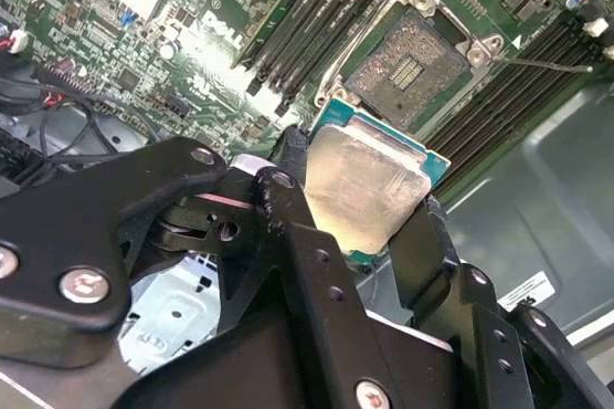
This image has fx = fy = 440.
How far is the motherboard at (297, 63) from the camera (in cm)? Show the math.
Actual span ≈ 34.5 cm
Opposite edges: (39, 63), (611, 63)
Span in the image = 611 − 39 = 572 px
Depth = focal length × actual span ÷ span in the image = 440 × 34.5 ÷ 572 = 26.5 cm
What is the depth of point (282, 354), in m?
0.070
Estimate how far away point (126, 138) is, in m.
0.309
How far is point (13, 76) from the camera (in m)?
0.272
